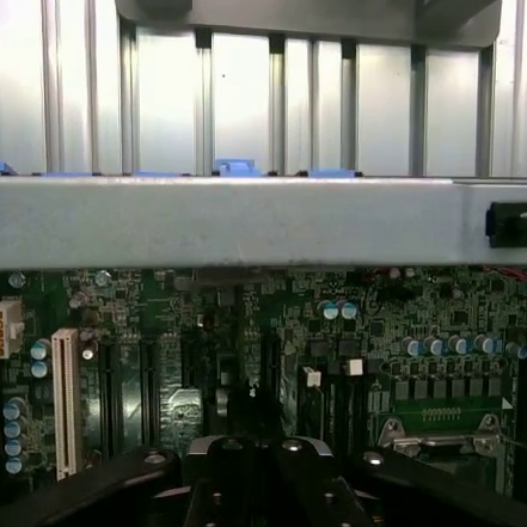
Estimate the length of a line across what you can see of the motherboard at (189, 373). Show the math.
Real size ≈ 27.3 cm
Endpoints: (2, 371), (516, 379)
Size in pixels = sqrt((516 - 2)^2 + (379 - 371)^2) = 514 px
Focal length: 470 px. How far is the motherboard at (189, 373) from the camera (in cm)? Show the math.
Depth = focal length * real size / size in pixels = 470 * 27.3 / 514 = 25.0 cm
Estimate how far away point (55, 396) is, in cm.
22.4
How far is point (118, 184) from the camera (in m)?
0.085
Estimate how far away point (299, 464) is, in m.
0.102
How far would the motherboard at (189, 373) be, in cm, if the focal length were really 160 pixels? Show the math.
Depth = focal length * real size / size in pixels = 160 * 27.3 / 514 = 8.5 cm
